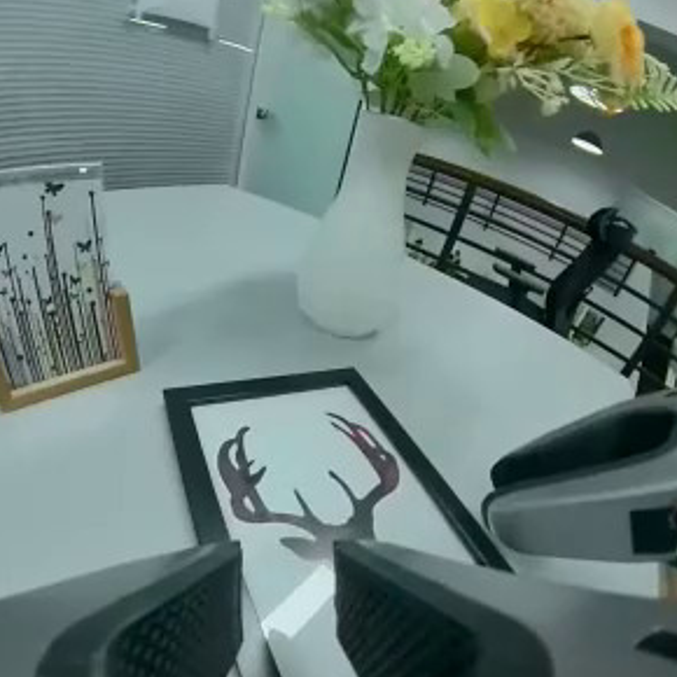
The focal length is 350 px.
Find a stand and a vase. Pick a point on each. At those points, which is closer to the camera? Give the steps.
Stand: at (50, 313), depth ~ 20.2 cm
Vase: at (358, 255), depth ~ 29.6 cm
Depths: 20.2 < 29.6
Answer: stand
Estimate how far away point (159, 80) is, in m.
1.03
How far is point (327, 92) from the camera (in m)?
1.92
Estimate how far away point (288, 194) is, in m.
2.43
